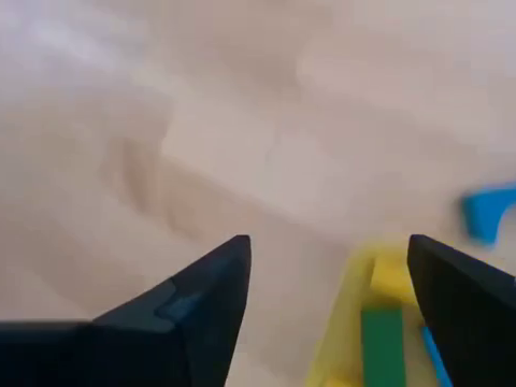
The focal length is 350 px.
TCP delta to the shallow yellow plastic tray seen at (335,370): right by 0.6 inches, then down by 5.3 inches, then forward by 3.0 inches
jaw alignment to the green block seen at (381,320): right by 1.6 inches, then down by 3.6 inches
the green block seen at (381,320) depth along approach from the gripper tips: 2.8 inches
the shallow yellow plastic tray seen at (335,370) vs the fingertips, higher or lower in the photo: lower
